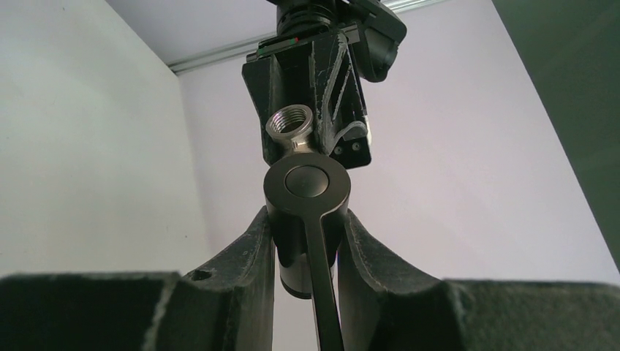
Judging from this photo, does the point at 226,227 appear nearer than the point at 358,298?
No

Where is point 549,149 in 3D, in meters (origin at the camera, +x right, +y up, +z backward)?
(0.586, 0.065, -0.772)

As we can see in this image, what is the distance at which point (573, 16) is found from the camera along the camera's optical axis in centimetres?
138.4

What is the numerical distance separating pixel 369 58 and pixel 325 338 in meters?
0.275

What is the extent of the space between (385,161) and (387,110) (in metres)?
0.139

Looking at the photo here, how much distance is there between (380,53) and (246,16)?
649 mm

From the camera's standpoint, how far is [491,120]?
797 mm

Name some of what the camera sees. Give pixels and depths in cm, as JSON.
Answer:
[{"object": "silvery threaded fitting", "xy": [290, 121], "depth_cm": 17.4}]

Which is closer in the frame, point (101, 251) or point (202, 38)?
point (101, 251)

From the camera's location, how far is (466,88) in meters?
0.822

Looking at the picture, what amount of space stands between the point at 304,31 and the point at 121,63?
552 millimetres

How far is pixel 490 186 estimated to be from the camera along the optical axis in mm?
757

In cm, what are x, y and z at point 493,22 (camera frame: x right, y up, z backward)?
(50.2, 42.6, -86.7)

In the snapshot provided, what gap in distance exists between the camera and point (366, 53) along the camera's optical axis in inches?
11.69

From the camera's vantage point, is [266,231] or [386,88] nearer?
[266,231]

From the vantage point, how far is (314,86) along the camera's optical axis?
17.7cm

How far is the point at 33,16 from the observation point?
42.2cm

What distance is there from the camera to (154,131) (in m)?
0.669
